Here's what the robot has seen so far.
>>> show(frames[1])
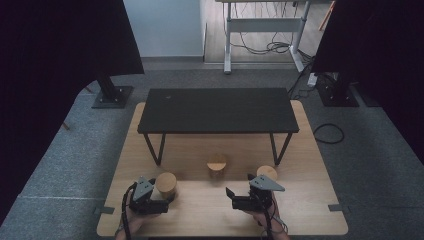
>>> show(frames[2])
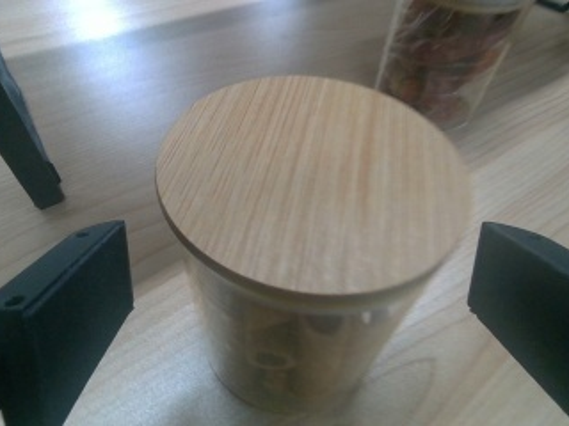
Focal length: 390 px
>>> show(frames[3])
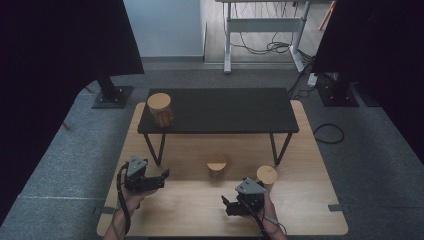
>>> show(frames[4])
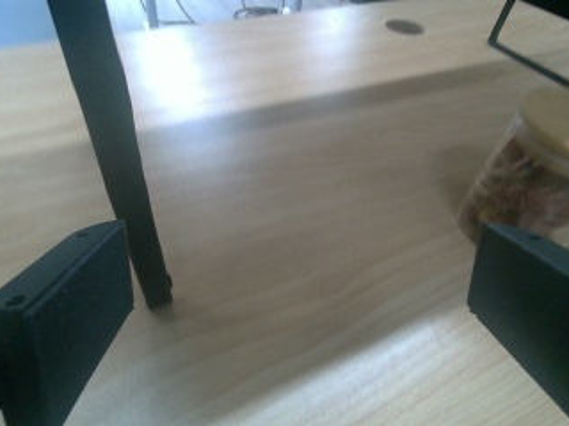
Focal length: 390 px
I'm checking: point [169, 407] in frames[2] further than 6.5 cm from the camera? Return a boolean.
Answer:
True
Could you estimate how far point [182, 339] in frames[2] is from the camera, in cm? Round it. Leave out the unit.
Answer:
14
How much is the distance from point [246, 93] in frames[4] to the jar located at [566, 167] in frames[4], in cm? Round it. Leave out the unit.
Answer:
25
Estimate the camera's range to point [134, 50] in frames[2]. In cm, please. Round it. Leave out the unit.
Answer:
28
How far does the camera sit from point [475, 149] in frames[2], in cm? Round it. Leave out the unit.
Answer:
22
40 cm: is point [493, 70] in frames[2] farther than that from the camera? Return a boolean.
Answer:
False
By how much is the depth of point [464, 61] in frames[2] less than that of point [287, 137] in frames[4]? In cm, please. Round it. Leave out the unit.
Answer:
10
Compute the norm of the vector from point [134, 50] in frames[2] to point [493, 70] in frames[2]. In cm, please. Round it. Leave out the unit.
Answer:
24
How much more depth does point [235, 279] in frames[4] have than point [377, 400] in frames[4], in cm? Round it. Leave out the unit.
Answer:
3
